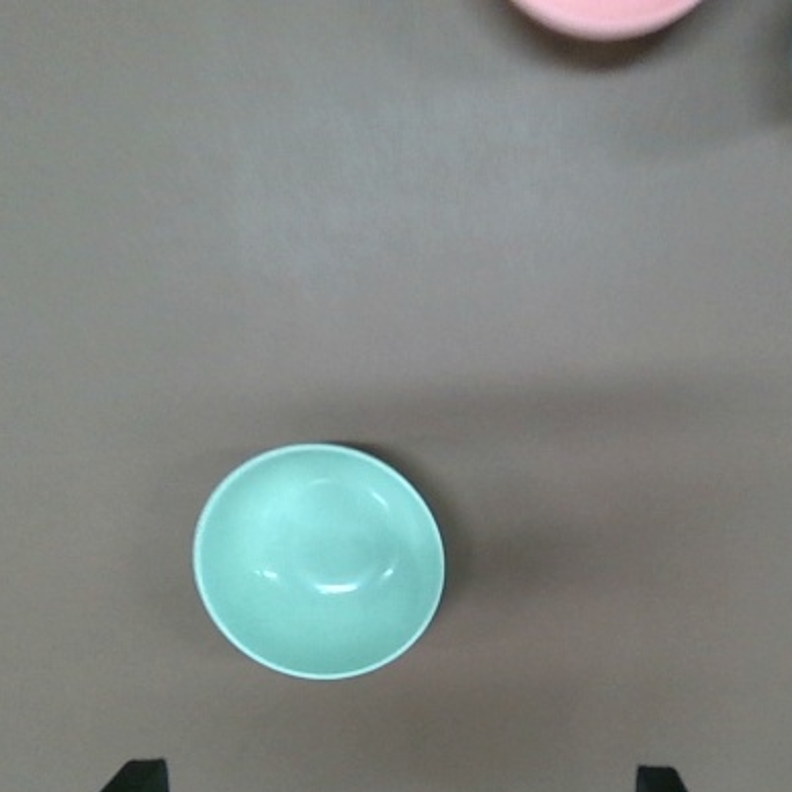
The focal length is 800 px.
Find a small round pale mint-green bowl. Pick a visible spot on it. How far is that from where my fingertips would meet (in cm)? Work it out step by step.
Where the fingertips would meet: at (409, 782), depth ≈ 16.4 cm
Small round pale mint-green bowl: at (322, 561), depth ≈ 47.7 cm
Forward = object depth − fingertip depth = 47.7 − 16.4 = 31.3 cm
Right of the fingertips ≈ -7.3 cm
Down from the fingertips ≈ -1.9 cm
Straight-line distance = √(forward² + right² + down²) = √(31.3² + (-7.3)² + (-1.9)²) = 32.2 cm
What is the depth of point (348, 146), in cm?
41.9
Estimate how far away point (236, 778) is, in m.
0.53
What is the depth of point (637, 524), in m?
0.48
